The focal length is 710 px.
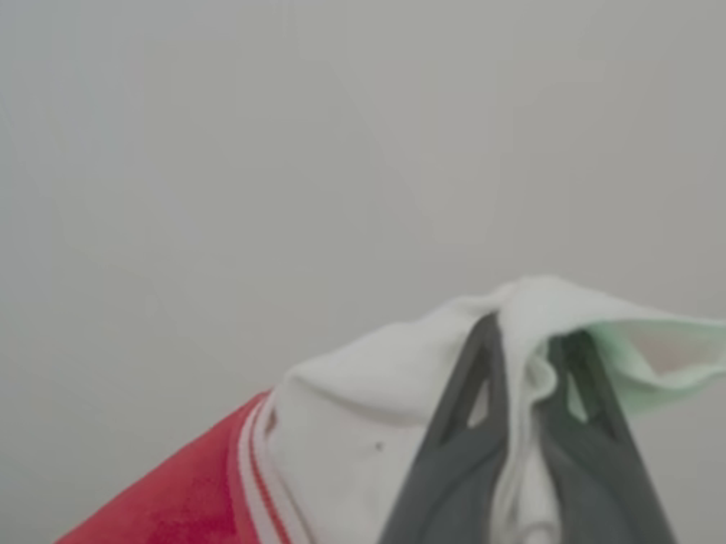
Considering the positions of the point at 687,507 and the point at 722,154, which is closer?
the point at 722,154

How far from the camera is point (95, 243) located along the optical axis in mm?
725

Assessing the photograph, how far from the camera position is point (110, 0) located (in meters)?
0.61

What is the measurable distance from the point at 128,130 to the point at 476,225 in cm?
31.3

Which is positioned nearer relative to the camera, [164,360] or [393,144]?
[393,144]

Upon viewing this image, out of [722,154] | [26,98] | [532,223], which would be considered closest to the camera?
[722,154]

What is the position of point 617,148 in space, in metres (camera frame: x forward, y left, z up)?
(0.479, -0.177, 0.085)

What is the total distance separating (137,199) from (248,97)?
0.514ft

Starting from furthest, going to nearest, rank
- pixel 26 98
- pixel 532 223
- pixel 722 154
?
pixel 26 98 > pixel 532 223 > pixel 722 154

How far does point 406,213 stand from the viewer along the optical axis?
57.2 cm

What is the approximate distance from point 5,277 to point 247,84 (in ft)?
1.20

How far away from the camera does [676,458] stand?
1.830 ft

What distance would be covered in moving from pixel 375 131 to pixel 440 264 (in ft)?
0.38

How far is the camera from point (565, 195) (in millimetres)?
509

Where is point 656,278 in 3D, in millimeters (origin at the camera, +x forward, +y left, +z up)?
(504, -214, -7)

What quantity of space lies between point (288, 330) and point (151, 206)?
162 mm

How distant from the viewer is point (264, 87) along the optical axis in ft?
1.91

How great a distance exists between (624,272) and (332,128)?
251 mm

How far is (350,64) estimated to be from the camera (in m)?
0.54

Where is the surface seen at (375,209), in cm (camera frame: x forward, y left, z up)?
(58.3, -1.1, 5.0)

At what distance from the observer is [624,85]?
0.46 metres

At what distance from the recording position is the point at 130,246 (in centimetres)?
70.9

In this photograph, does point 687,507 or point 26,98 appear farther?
point 26,98
